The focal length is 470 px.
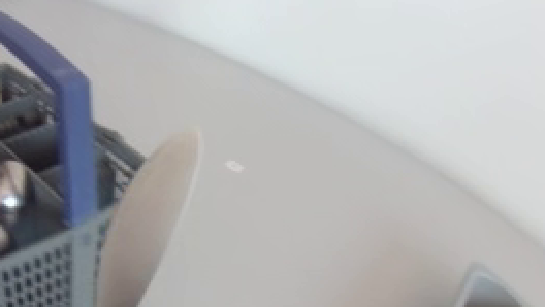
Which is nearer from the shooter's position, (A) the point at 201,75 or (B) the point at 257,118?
(B) the point at 257,118

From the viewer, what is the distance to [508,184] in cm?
67.1

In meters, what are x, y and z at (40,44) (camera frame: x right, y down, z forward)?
(-0.121, -0.063, 0.227)

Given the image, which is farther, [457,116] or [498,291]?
[457,116]

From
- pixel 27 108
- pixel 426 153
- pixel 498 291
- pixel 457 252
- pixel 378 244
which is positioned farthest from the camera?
pixel 426 153

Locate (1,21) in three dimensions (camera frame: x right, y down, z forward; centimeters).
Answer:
(-15.2, -8.3, 23.5)

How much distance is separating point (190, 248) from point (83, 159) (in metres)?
0.214

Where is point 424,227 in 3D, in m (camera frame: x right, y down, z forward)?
(0.198, 0.086, 0.576)

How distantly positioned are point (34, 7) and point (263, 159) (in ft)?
2.021

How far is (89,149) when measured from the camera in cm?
23.4

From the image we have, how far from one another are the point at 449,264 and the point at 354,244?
13.4cm

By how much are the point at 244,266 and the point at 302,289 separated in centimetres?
5.9

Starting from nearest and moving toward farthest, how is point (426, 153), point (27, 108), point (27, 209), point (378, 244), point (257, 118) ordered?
1. point (27, 209)
2. point (27, 108)
3. point (378, 244)
4. point (257, 118)
5. point (426, 153)

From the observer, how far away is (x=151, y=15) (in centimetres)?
87.5

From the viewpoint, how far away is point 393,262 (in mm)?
501

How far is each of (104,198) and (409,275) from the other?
13.36 inches

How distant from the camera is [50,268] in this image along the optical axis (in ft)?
0.815

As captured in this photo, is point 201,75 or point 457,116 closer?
point 457,116

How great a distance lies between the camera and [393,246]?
1.725 ft

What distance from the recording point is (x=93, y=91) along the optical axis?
61.2 cm

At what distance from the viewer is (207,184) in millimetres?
512

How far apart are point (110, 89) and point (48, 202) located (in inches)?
15.13

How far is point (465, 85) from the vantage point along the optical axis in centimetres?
65.9
